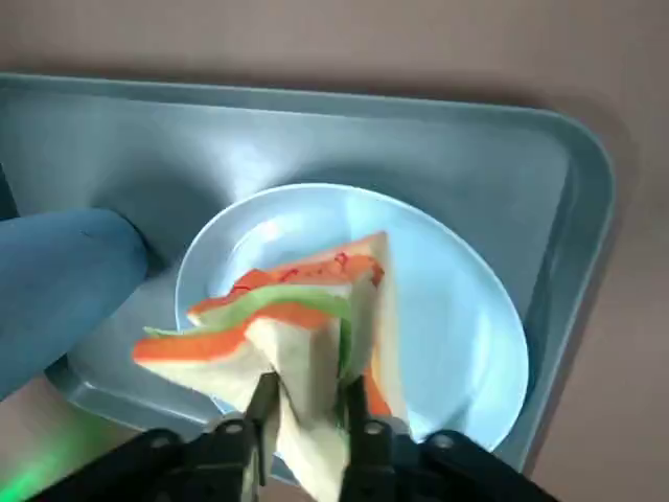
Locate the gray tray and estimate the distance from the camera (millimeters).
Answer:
(440,137), 167 millimeters

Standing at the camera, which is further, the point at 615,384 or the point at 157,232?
the point at 157,232

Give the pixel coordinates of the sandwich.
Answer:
(297, 336)

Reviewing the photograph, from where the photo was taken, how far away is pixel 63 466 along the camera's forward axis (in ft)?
1.373

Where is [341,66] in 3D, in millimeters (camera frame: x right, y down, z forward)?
(2, -80, 173)

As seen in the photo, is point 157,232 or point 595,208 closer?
point 595,208

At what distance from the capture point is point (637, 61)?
144mm

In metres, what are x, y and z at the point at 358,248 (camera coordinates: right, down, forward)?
(0.009, -0.002, 0.158)

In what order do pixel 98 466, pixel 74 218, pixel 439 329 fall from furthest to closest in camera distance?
1. pixel 74 218
2. pixel 439 329
3. pixel 98 466

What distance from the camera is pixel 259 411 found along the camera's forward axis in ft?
0.401

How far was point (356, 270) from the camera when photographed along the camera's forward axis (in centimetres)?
14.6

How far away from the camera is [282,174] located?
197 millimetres

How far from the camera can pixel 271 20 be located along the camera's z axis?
6.84 inches

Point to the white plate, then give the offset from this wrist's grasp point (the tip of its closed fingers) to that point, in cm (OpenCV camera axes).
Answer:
(448, 344), offset (6.4, -1.0, 4.2)

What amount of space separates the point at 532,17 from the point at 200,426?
12.63 inches

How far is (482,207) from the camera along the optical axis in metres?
0.174

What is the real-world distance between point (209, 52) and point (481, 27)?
0.393 feet

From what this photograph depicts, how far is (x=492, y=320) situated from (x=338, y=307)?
8.8 centimetres

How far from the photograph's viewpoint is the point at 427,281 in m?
0.189

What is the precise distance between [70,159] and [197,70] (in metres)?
0.105
